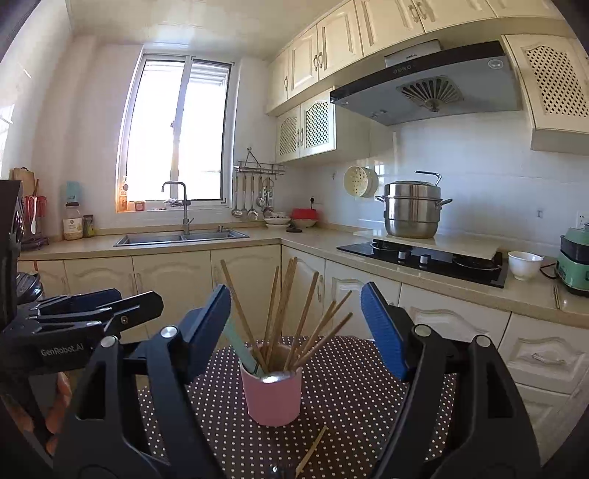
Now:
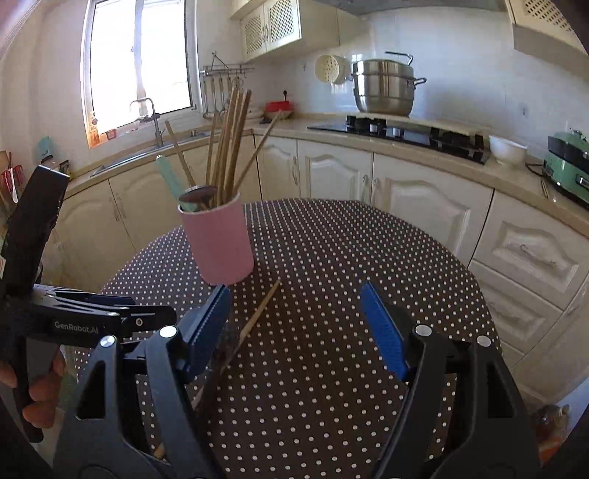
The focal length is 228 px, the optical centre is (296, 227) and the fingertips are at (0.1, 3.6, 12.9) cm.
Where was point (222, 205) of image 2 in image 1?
[280, 372]
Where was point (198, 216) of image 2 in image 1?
[261, 382]
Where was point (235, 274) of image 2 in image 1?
[284, 418]
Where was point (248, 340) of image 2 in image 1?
[302, 474]
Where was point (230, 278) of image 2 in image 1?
[279, 420]
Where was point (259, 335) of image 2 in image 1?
[311, 471]
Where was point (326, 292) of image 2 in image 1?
[367, 435]
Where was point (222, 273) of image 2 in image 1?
[274, 418]
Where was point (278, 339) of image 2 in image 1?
[328, 473]
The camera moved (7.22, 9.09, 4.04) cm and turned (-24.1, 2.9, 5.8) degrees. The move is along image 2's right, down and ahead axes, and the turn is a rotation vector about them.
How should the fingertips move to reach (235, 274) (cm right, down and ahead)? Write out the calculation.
Match in image 1: (284, 418)
Lens distortion: too large to triangulate
Depth by eye ≈ 28.5 cm
Right of the camera ≈ -7.9 cm
Down from the camera ≈ 6.2 cm
Offset = (right, down, depth) - fingertips = (-7.9, 6.2, 28.5) - (0.1, 3.6, 12.9) = (-8.0, 2.6, 15.6) cm
If I closed now, would that point be between the fingertips? no
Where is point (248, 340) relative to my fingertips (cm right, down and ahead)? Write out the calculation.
Match in image 1: (302, 474)
Lens distortion: too large to triangulate
Depth by eye ≈ 21.1 cm
Right of the camera ≈ -5.0 cm
Down from the camera ≈ 11.7 cm
Offset = (right, down, depth) - fingertips = (-5.0, 11.7, 21.1) - (0.1, 3.6, 12.9) = (-5.1, 8.1, 8.2) cm
If I closed now, would that point be between the fingertips? no
